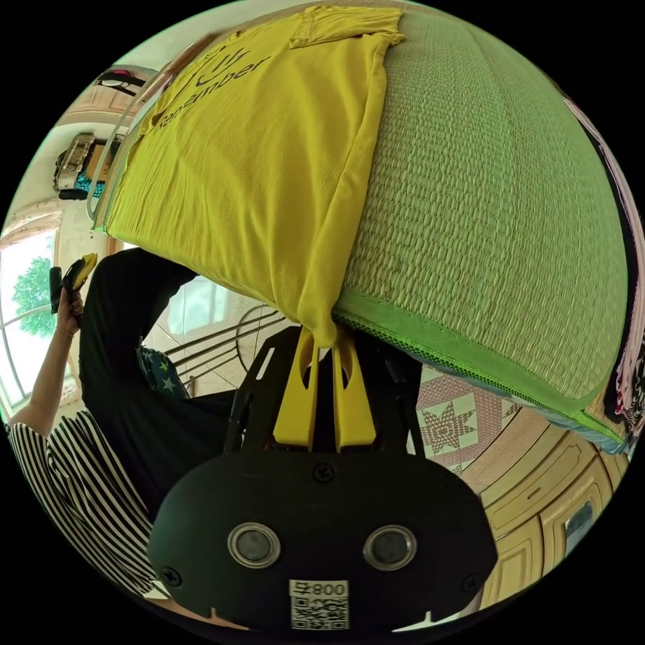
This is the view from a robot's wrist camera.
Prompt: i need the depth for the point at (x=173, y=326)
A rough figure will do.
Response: about 142 centimeters

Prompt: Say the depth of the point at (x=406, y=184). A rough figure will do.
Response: about 10 centimeters

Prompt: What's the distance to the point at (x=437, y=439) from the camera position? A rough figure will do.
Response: about 86 centimeters

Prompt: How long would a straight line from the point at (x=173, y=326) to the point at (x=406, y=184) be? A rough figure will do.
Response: about 198 centimeters

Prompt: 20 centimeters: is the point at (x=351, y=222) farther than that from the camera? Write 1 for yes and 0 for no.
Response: 0

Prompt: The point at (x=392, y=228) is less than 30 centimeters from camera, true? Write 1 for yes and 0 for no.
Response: 1

